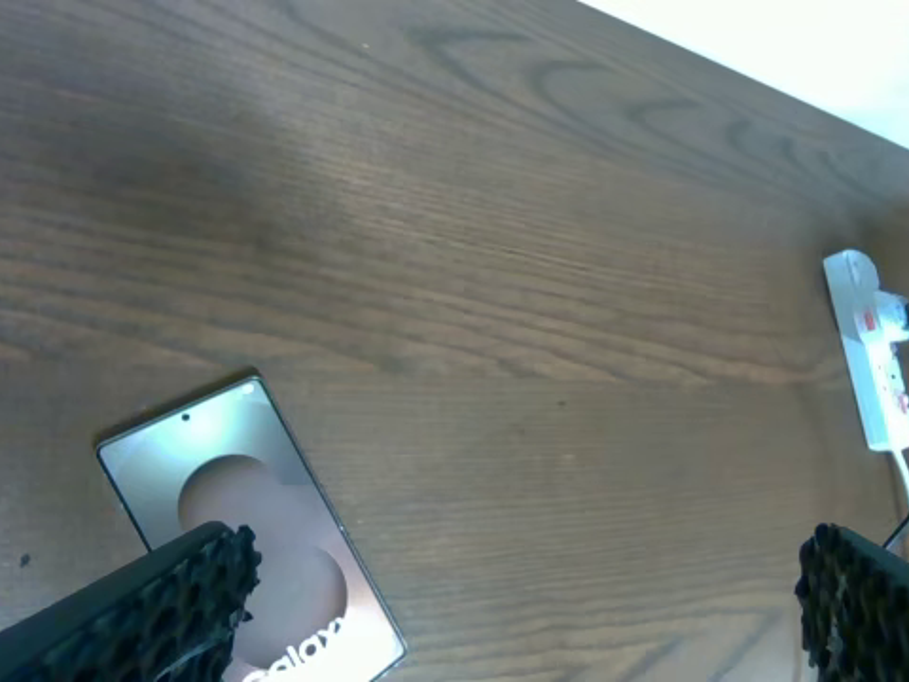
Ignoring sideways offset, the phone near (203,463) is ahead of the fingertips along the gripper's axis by 16.2 centimetres.
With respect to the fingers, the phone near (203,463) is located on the left.
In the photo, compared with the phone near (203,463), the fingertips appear lower.
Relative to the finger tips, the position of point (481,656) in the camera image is lower.
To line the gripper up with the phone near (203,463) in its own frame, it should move 15.3 centimetres to the left and 10.6 centimetres down.
